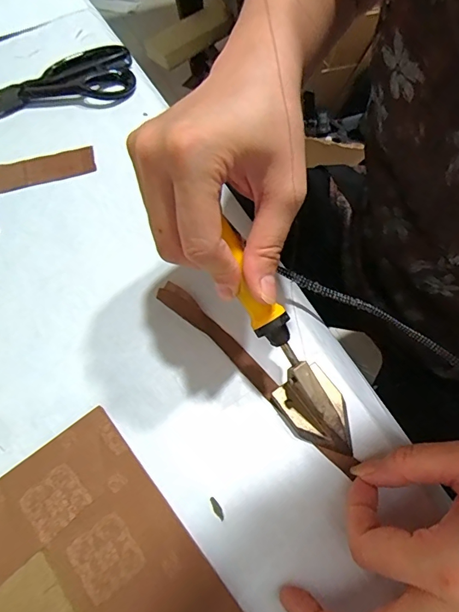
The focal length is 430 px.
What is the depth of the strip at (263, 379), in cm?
26.6
